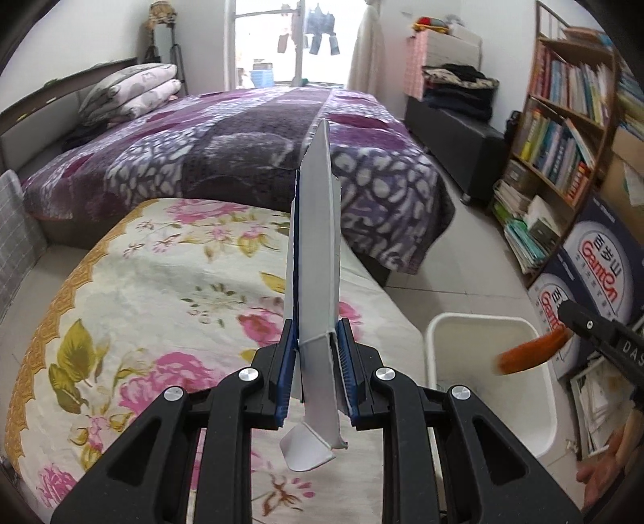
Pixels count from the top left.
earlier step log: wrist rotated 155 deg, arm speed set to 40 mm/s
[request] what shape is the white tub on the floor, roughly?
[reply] rectangular with rounded corners
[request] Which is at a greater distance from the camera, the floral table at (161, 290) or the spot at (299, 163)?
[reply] the spot at (299, 163)
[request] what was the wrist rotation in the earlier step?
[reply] 155 deg
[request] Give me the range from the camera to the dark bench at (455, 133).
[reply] 1036 mm
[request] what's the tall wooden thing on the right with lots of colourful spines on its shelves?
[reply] a bookshelf
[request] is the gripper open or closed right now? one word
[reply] closed
